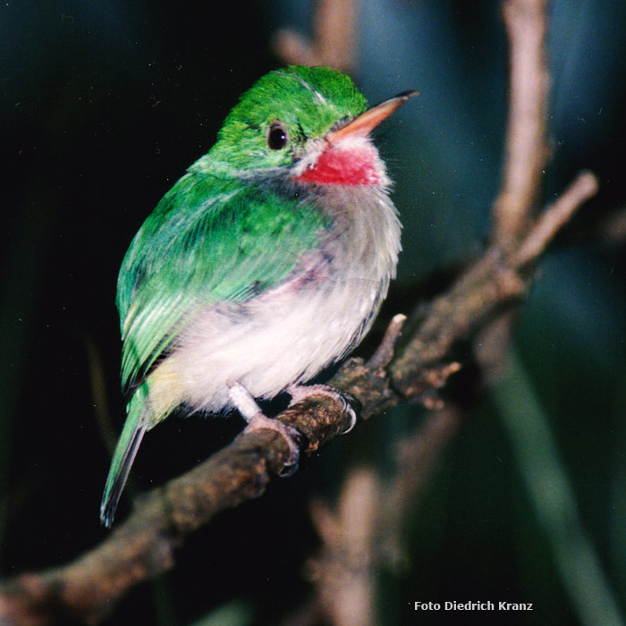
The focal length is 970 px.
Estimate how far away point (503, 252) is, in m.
0.200
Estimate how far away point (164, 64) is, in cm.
16.4
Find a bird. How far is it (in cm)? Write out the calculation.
Location: (258, 262)
Edges: (104, 523), (358, 90)
Size in the image = √((358 - 104)² + (523 - 90)²) = 502 px
True size ≈ 8.8 cm
Distance = focal length × true size / size in the image = 970 × 8.8 / 502 = 17.0 cm
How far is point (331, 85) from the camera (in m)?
0.169
